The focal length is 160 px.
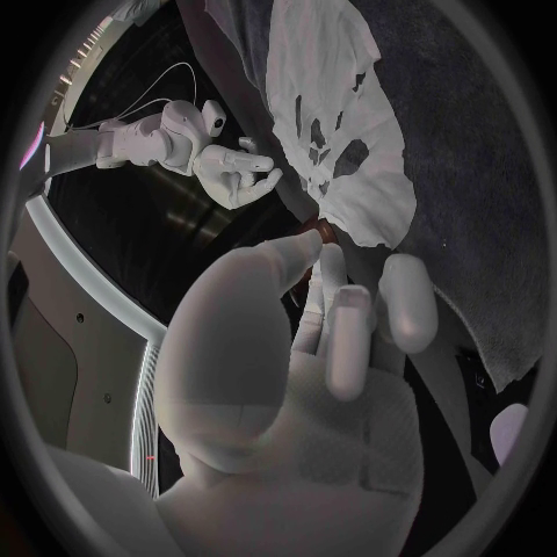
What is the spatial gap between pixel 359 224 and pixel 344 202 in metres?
0.027

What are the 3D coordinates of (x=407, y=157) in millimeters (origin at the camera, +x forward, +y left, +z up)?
(61, -71, 55)

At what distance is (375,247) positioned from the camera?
0.168 meters

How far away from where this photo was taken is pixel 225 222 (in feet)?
3.518

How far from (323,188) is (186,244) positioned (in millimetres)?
1150

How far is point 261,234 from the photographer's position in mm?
1091

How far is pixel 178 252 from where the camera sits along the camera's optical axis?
104.8cm

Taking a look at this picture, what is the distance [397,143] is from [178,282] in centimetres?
148.7

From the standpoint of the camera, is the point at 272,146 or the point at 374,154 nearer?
the point at 374,154

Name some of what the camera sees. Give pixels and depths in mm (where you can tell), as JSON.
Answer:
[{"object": "mat", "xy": [476, 197]}, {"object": "mask", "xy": [337, 129], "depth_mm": 101}]

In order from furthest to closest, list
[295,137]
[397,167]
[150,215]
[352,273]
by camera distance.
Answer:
[150,215] > [352,273] > [295,137] > [397,167]

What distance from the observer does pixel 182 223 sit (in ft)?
3.094

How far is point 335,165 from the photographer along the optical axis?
0.435ft

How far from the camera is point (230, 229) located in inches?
43.88

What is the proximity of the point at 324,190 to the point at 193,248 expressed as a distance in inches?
45.67

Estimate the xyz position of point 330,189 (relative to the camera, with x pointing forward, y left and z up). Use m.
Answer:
(0.174, -0.060, 0.087)

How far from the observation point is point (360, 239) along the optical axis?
0.168m

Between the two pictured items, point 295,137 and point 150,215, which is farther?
point 150,215
